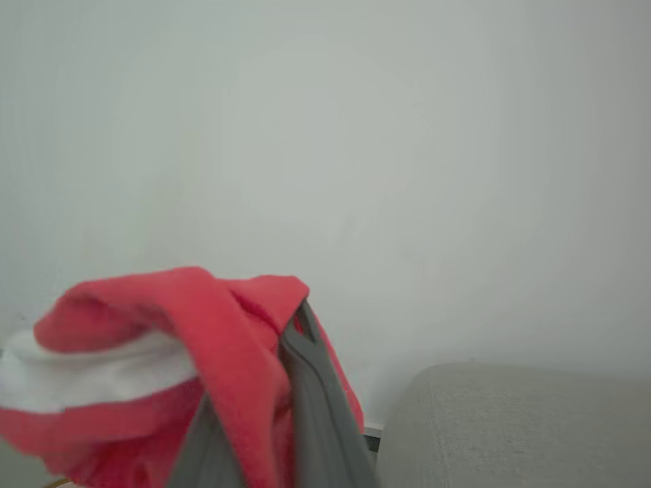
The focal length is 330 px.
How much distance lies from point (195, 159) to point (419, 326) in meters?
0.502

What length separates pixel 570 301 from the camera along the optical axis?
0.565 meters

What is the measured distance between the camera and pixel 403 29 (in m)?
0.487

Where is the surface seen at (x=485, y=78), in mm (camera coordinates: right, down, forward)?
(216, -225, 492)

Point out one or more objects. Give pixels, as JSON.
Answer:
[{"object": "garment", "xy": [153, 339]}]

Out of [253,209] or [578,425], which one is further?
[253,209]

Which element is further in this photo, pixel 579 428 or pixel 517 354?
pixel 517 354

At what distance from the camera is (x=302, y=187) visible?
1.856ft

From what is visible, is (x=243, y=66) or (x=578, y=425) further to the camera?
(x=243, y=66)

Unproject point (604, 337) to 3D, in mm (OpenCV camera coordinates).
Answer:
(460, 156, 576)

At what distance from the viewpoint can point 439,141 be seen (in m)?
0.522

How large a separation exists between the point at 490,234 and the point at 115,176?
2.218ft

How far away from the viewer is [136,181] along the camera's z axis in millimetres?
598

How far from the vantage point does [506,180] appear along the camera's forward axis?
1.726 ft

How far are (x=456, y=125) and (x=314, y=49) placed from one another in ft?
0.770

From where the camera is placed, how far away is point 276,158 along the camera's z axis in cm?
55.8

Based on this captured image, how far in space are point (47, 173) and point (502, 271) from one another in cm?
88.4

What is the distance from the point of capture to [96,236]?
64.3 cm
